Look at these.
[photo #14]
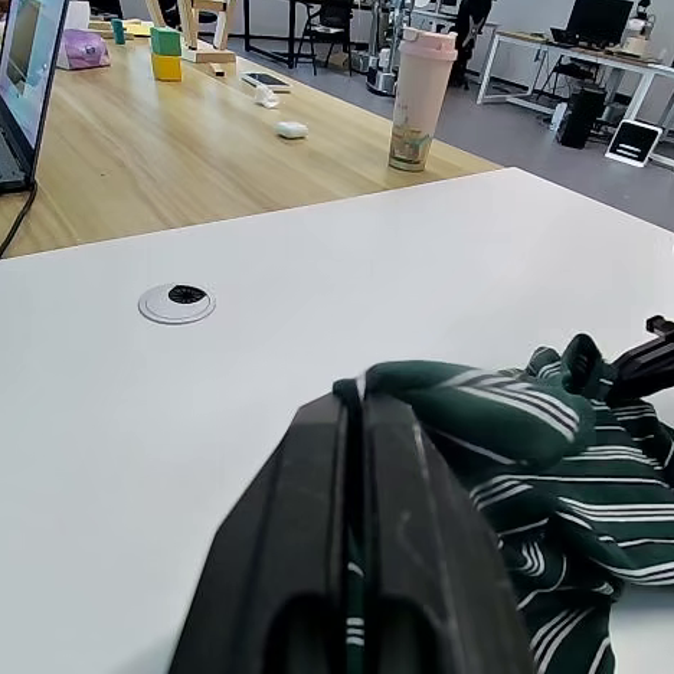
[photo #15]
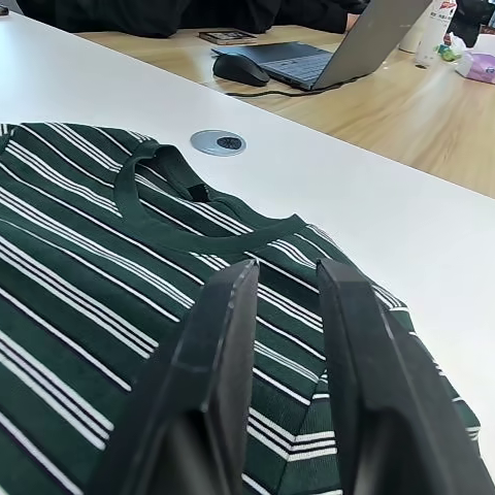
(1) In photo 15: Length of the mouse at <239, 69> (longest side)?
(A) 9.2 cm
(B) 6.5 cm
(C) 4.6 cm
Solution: (A) 9.2 cm
